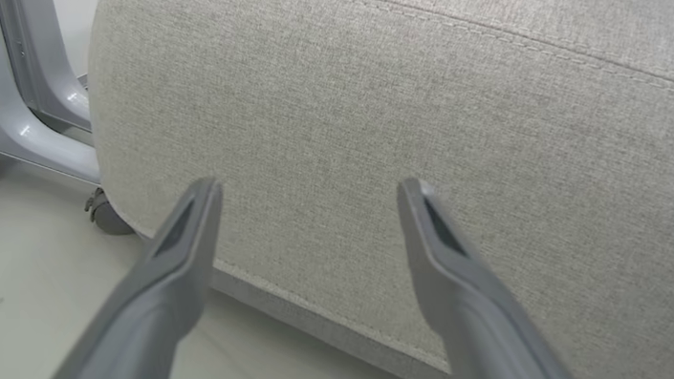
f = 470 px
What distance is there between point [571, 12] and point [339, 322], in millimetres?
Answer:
approx. 239 mm
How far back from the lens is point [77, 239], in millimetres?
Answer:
approx. 506 mm
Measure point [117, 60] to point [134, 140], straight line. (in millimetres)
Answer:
approx. 56 mm
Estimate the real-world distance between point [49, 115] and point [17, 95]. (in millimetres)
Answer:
approx. 55 mm
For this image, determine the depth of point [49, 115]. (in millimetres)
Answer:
approx. 555 mm
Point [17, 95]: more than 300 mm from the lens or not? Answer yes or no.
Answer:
yes
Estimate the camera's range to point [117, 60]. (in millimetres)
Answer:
approx. 298 mm
